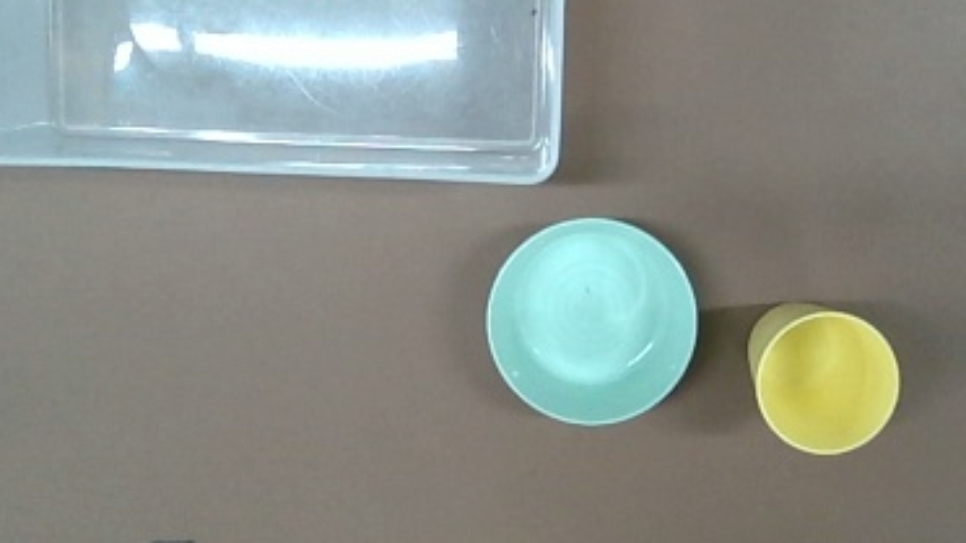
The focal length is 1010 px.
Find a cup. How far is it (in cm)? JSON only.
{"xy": [824, 370], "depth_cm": 59.3}
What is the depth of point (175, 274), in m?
0.615
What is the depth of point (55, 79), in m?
0.604
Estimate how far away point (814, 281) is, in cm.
61.1
